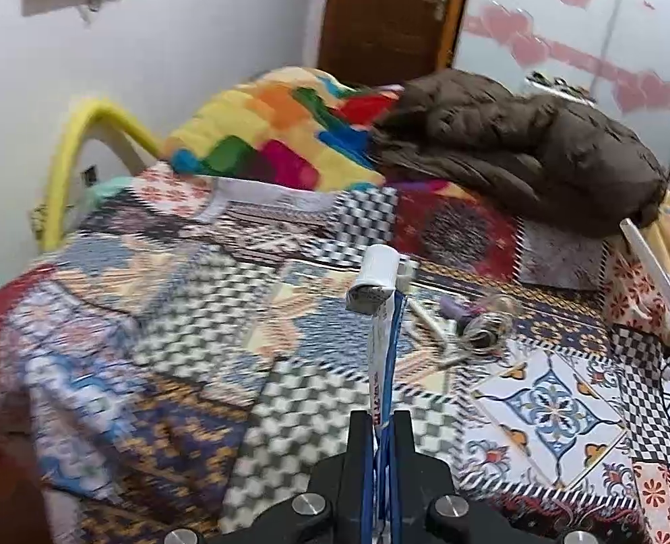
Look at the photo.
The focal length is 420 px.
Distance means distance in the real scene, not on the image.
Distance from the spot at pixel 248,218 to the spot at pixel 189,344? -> I'd say 34.9 cm.
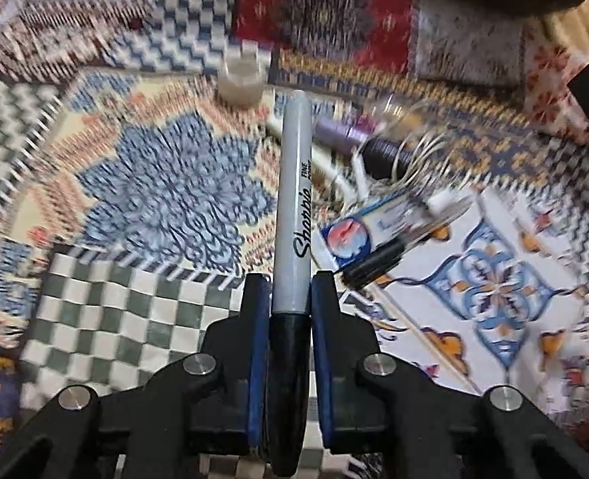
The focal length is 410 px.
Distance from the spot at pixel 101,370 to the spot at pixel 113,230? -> I'd say 8.8 cm.
